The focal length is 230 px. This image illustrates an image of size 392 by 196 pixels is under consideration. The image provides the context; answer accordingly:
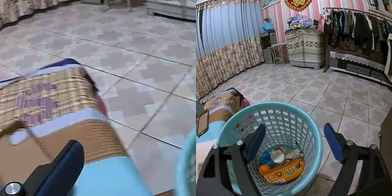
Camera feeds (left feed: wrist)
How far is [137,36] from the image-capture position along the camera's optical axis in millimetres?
1715

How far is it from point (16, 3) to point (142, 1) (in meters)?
1.516

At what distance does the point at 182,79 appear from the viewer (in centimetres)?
118.1

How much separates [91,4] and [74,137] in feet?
8.887

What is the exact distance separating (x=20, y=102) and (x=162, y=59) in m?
1.173

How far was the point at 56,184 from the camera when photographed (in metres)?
0.088

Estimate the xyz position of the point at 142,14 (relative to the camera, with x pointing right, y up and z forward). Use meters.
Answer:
(0.425, 0.837, 2.147)

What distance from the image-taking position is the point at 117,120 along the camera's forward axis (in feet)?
3.339

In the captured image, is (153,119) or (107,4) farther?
(107,4)

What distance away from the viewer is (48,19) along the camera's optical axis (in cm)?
242.7

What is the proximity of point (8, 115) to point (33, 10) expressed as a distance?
2666 mm

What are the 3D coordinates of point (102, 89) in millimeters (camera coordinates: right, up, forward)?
(23, 47, 1221)

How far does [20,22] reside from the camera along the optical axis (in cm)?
252.3

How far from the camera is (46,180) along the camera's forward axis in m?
0.084

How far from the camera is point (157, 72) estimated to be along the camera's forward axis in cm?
127.9

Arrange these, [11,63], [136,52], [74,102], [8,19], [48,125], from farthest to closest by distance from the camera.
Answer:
[8,19] → [11,63] → [136,52] → [74,102] → [48,125]

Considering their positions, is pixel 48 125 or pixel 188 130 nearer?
pixel 48 125

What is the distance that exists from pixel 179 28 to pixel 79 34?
0.871 meters

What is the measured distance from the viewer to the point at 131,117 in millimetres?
1019

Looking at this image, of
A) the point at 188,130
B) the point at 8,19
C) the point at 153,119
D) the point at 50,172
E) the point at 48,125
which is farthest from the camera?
the point at 8,19

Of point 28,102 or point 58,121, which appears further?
point 28,102

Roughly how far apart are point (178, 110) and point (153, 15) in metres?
1.420

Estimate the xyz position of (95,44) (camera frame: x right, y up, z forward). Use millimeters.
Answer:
(-26, 392, 1680)
